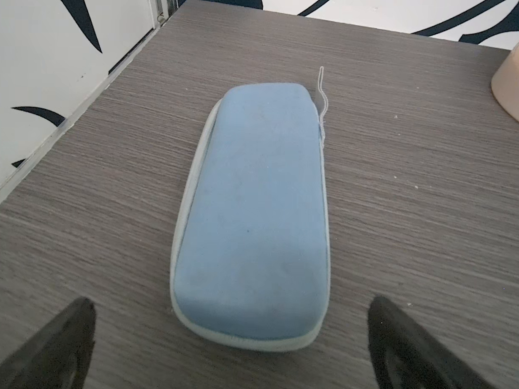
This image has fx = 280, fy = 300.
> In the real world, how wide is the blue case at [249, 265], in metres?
Side to side, the width of the blue case at [249, 265] is about 0.079m.
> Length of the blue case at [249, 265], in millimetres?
From one end to the other, the blue case at [249, 265] is roughly 160mm.
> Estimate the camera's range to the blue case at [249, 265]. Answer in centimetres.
The blue case at [249, 265] is at a depth of 13.0cm.
